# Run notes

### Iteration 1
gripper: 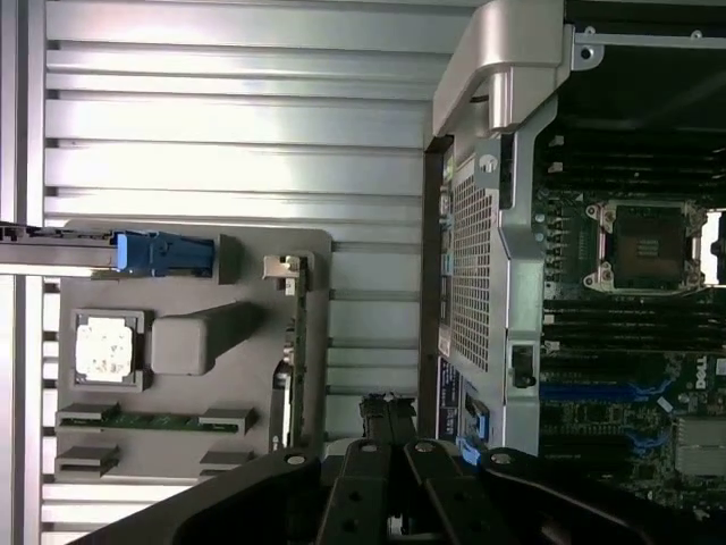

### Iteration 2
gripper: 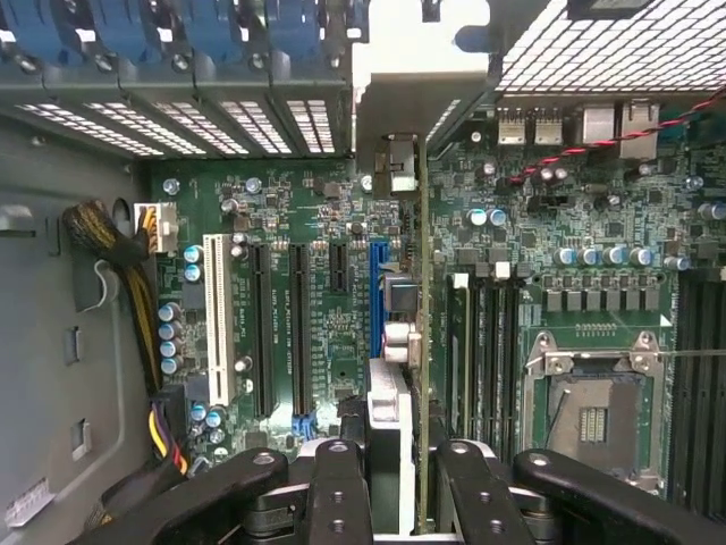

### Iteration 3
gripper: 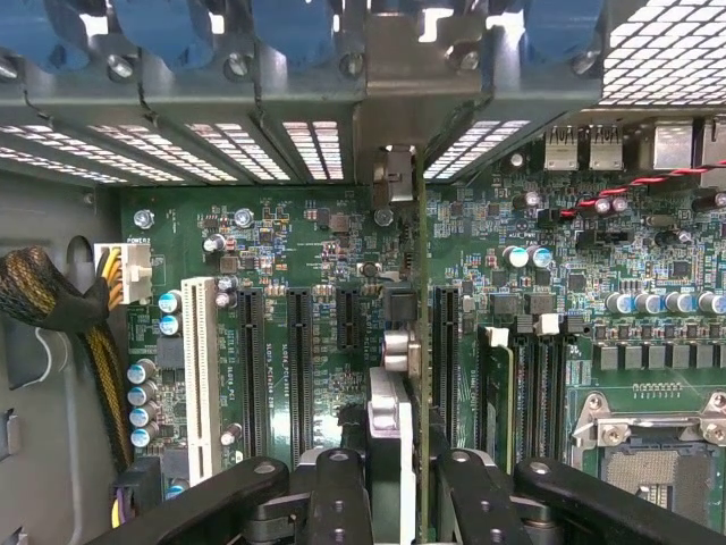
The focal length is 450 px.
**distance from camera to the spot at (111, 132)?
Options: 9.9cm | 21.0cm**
9.9cm

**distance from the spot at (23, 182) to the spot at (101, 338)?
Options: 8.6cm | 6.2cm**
6.2cm

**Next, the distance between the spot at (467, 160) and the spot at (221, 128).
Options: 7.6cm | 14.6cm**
7.6cm

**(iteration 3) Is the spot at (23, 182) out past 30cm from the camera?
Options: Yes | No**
No

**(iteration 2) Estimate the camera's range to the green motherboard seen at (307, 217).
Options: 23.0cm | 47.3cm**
23.0cm

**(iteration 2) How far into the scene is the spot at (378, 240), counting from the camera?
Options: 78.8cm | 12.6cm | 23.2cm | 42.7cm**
23.2cm

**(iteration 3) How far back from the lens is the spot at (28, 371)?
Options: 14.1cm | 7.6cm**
14.1cm

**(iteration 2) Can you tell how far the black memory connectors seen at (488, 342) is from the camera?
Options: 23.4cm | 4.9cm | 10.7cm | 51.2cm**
23.4cm

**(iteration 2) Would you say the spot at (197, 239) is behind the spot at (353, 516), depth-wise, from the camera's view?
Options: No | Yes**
Yes

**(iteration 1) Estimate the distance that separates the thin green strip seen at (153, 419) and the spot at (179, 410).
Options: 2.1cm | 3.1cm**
2.1cm

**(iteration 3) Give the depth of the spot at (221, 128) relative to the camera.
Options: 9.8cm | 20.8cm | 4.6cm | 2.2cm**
9.8cm

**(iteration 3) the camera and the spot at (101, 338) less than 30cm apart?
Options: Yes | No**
Yes

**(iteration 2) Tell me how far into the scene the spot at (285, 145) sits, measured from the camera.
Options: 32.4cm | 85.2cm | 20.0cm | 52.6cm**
20.0cm

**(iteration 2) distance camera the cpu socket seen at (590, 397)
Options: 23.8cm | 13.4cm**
23.8cm

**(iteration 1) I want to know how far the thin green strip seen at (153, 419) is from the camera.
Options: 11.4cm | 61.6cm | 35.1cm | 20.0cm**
35.1cm

